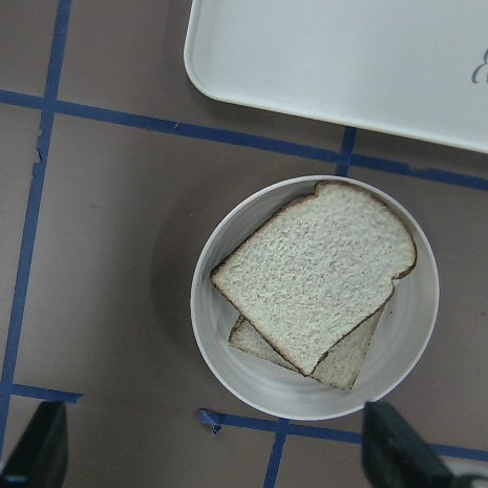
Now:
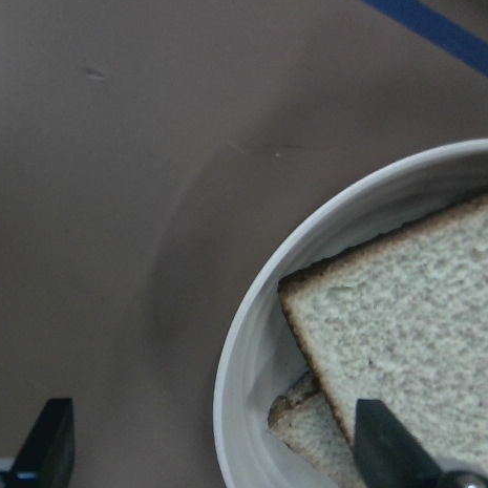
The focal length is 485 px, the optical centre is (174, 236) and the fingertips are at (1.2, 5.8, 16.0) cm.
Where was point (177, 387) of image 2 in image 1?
[180, 339]
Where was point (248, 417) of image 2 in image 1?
[219, 343]
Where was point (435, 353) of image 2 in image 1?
[283, 282]
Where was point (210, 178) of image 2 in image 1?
[163, 235]
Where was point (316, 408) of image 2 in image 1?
[247, 327]
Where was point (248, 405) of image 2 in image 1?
[217, 337]
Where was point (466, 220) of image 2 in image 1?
[274, 221]
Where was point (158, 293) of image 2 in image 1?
[156, 295]
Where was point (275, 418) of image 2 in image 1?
[231, 338]
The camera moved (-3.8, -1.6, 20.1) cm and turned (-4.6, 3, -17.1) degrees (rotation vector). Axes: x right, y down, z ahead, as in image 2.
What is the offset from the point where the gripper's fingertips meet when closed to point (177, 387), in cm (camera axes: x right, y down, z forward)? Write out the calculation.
In image 1: (180, 339)
Lens distortion: small
Without the rotation = (180, 339) rotated by (4.6, -3, 17.1) degrees = (131, 293)
Shift in y = 293 - 387 = -94 px
Pixels from centre = 293 - 236 = 57 px
Depth = (focal length · move down - pixels from centre · move ahead) / shift = (485 · (-1.6) - 57 · 20.1) / (-94) = (-776 - 1145.7) / (-94) = -1921.7 / (-94) = 20.4 cm
Right of the camera = (x - centre x) · depth / focal length = (177 - 174) · 20.4 / 485 = 0.1 cm
Down from the camera = (y - centre y) · depth / focal length = (387 - 236) · 20.4 / 485 = 6.4 cm
Offset = (right, down, depth) - fingertips = (0.1, 6.4, 20.4) - (1.2, 5.8, 16.0) = (-1.1, 0.6, 4.4) cm
Between the fingers? no
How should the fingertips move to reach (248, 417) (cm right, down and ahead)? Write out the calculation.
In image 1: (219, 343)
Lens distortion: small
Without the rotation = (219, 343) rotated by (4.6, -3, 17.1) degrees = (166, 308)
Shift in y = 308 - 417 = -109 px
Pixels from centre = 308 - 236 = 72 px
Depth = (focal length · move down - pixels from centre · move ahead) / shift = (485 · (-1.6) - 72 · 20.1) / (-109) = (-776 - 1447.2) / (-109) = -2223.2 / (-109) = 20.4 cm
Right of the camera = (x - centre x) · depth / focal length = (248 - 174) · 20.4 / 485 = 3.1 cm
Down from the camera = (y - centre y) · depth / focal length = (417 - 236) · 20.4 / 485 = 7.6 cm
Offset = (right, down, depth) - fingertips = (3.1, 7.6, 20.4) - (1.2, 5.8, 16.0) = (1.9, 1.8, 4.4) cm
Between the fingers? no
